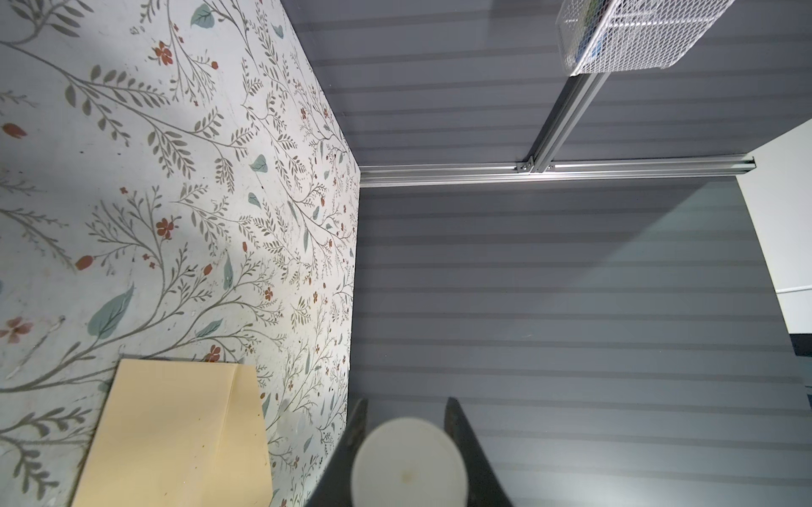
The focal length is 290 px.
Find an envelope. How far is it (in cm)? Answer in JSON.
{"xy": [176, 430], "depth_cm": 20.2}
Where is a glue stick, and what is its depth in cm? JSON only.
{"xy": [408, 465], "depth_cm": 6.6}
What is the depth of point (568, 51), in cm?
33.5
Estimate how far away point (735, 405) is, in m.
0.57
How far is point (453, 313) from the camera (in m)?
0.67
